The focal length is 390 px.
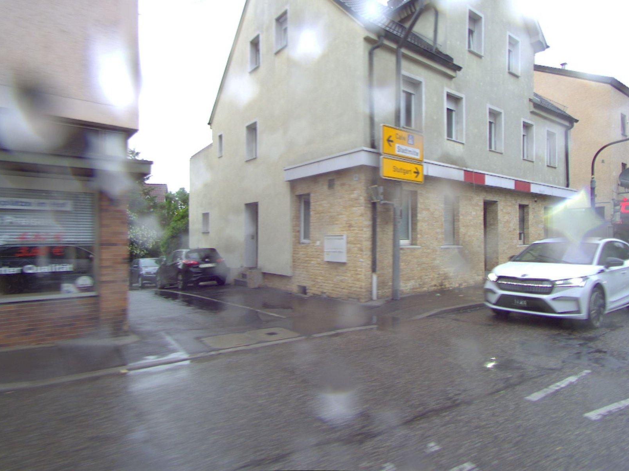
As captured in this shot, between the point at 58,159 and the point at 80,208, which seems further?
the point at 80,208

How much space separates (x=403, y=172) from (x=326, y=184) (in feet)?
6.81

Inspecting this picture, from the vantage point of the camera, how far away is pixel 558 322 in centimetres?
727

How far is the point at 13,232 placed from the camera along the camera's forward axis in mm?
5447

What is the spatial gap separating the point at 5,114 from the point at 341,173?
6.84 m

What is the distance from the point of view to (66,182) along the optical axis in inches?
229

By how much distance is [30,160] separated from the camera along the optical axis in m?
5.51

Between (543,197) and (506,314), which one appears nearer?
(506,314)

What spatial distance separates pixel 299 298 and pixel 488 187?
7331mm

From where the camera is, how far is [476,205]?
12.7 m

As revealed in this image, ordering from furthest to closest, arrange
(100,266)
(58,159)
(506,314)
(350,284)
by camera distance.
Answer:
(350,284) > (506,314) > (100,266) > (58,159)

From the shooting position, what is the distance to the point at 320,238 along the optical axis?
1077cm

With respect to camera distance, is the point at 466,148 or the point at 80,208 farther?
the point at 466,148

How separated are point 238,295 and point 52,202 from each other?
353 inches

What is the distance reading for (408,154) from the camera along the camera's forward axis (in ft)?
31.4

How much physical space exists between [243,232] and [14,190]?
9.02 meters

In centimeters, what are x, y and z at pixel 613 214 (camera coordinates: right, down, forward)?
(1362, -92, 1777)

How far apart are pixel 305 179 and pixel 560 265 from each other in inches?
262

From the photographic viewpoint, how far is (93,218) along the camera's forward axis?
6.00 meters

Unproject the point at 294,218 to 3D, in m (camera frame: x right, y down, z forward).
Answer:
(-0.62, -0.49, 11.89)

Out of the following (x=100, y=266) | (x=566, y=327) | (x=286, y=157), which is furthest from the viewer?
(x=286, y=157)

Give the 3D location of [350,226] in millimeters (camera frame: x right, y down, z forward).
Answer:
(906, -222, 9776)

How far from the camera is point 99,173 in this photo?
590 centimetres
